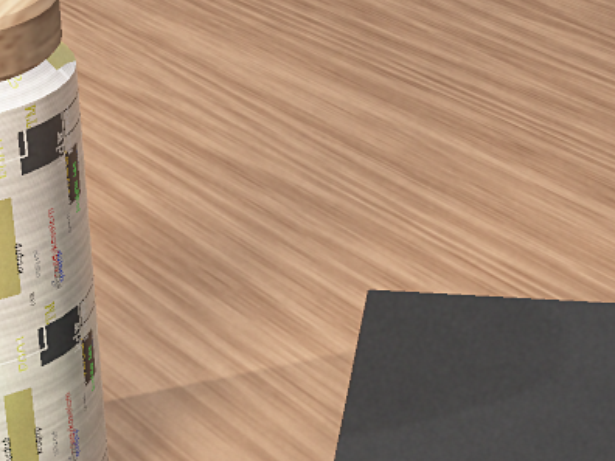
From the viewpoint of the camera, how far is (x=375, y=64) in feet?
2.52

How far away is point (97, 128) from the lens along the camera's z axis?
27.51 inches

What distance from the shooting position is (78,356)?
1.386 feet

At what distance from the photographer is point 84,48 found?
786 mm

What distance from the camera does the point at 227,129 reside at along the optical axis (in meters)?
0.70

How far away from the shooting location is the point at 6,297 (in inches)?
15.63

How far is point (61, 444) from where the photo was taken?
0.42 meters
